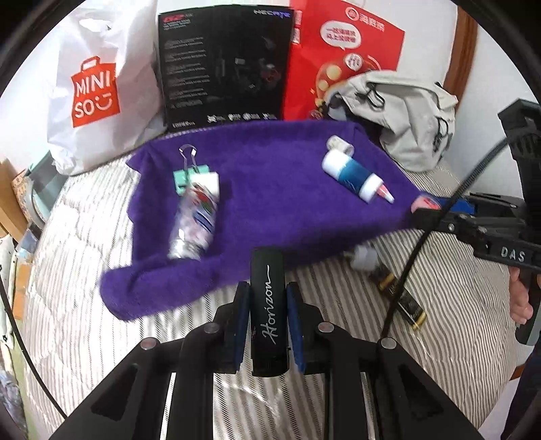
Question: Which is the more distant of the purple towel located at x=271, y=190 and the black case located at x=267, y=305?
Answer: It's the purple towel.

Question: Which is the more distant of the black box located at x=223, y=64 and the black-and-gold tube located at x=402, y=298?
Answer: It's the black box.

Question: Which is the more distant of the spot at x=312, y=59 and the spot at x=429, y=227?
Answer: It's the spot at x=312, y=59.

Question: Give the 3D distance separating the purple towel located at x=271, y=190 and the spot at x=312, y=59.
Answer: Straight line: 24.3 cm.

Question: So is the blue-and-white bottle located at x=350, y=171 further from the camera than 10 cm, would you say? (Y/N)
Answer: Y

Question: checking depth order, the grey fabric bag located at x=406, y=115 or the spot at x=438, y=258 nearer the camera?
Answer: The spot at x=438, y=258 is the nearer one.

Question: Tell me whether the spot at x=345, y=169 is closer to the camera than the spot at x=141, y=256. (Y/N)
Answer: N

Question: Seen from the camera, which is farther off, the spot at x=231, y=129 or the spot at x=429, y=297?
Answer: It's the spot at x=231, y=129.

